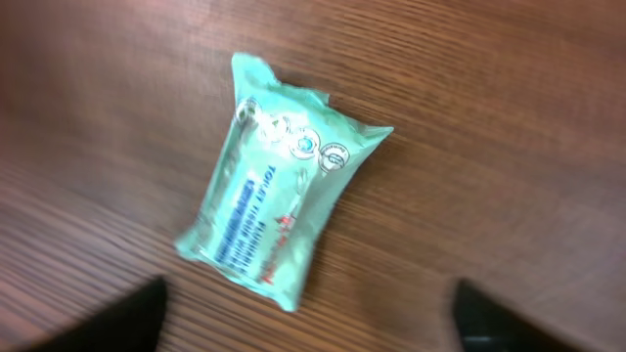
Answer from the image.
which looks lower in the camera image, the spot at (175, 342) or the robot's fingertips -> The spot at (175, 342).
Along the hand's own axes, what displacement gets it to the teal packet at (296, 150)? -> Left: 6 mm / up: 22 mm / forward: 63 mm.
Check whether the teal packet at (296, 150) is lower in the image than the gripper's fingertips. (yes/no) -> No.
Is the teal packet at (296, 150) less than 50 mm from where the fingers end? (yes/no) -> No.
